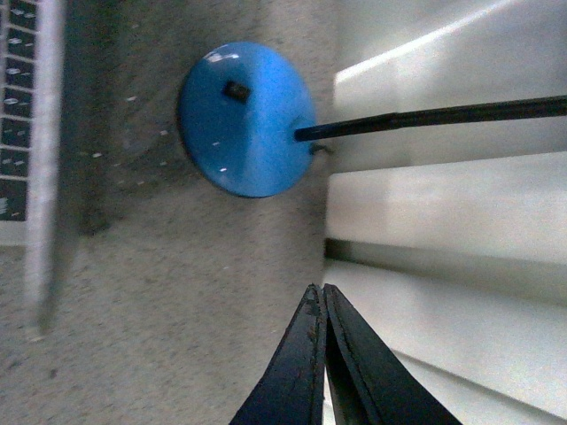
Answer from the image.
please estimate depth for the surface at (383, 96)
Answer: 34.5 cm.
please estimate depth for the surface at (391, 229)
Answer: 32.4 cm.
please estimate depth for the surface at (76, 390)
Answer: 25.3 cm.
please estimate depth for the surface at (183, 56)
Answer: 29.4 cm.
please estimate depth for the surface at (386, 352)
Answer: 7.2 cm.
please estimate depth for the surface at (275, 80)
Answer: 32.1 cm.
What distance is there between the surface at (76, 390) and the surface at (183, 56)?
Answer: 27.2 cm.
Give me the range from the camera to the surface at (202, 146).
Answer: 29.4 cm.
